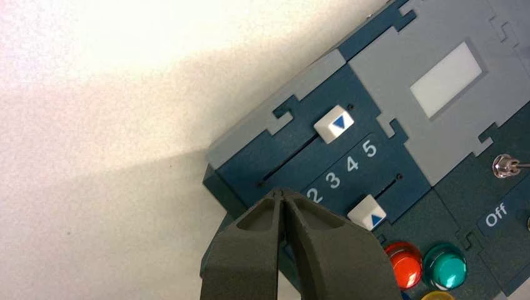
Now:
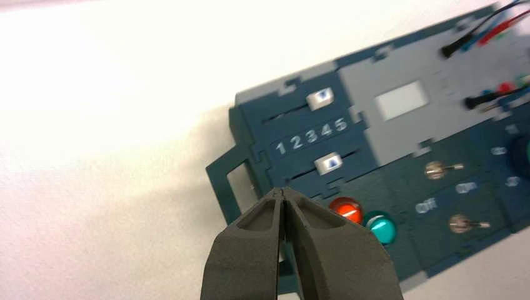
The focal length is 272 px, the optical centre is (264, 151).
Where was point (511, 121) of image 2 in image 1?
out of view
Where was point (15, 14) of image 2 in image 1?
out of view
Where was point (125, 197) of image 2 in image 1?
[47, 94]
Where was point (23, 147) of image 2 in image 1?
out of view
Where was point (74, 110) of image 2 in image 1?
out of view
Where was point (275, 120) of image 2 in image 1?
moved
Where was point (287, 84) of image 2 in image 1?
moved
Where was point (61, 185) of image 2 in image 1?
out of view
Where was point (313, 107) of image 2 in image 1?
moved
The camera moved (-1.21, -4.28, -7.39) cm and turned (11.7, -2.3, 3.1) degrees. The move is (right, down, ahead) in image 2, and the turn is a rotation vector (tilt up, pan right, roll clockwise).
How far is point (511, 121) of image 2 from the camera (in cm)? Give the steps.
Match in image 1: out of view, so can't triangulate
Estimated depth ~ 27.1 cm
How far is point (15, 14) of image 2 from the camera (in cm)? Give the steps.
Match in image 1: out of view, so can't triangulate
Estimated depth ~ 31.0 cm
